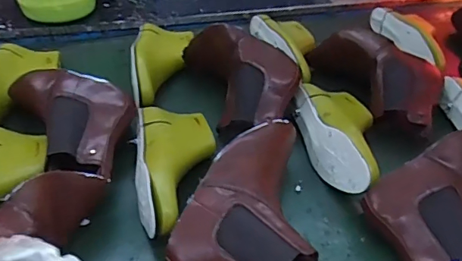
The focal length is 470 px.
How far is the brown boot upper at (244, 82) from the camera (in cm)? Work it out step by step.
Edge pixels: (186, 65), (296, 65)
Real size ≈ 18.3 cm
Size in the image = 296 − 186 = 110 px
Depth = focal length × real size / size in the image = 470 × 18.3 / 110 = 78.2 cm
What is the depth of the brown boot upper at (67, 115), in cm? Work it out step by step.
Edge pixels: (9, 88), (123, 133)
Real size ≈ 18.1 cm
Size in the image = √((123 − 9)² + (133 − 88)²) = 123 px
Depth = focal length × real size / size in the image = 470 × 18.1 / 123 = 69.2 cm
